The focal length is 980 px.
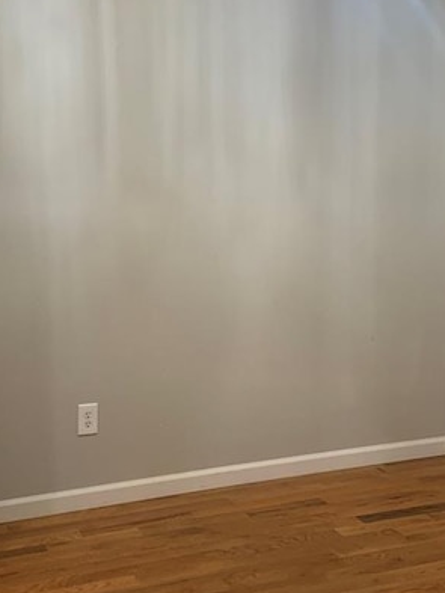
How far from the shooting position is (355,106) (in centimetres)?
387

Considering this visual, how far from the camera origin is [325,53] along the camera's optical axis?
12.4 feet

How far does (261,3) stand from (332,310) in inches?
48.0

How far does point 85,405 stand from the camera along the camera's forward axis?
362cm

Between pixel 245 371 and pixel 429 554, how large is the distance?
1.04 metres

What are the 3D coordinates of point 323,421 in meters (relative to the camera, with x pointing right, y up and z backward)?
(0.41, -0.51, -4.00)

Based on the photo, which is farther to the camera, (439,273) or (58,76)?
(439,273)

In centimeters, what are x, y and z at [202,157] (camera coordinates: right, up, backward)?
(-7, 52, -366)

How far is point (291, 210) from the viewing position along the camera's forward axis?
382 cm

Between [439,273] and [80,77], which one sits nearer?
[80,77]

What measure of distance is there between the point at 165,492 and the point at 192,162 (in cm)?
126

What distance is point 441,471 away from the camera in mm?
4008

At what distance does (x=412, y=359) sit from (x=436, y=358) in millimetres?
120

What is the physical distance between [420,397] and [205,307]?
106cm

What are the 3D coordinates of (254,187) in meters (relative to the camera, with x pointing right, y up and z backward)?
(0.12, 0.42, -3.75)

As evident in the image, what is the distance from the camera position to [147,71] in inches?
140

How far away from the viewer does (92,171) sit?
11.6ft

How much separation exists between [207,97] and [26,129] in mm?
678

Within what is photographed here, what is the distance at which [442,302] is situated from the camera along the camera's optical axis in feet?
13.6

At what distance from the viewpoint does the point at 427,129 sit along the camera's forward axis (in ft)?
13.2

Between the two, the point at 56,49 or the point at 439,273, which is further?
the point at 439,273
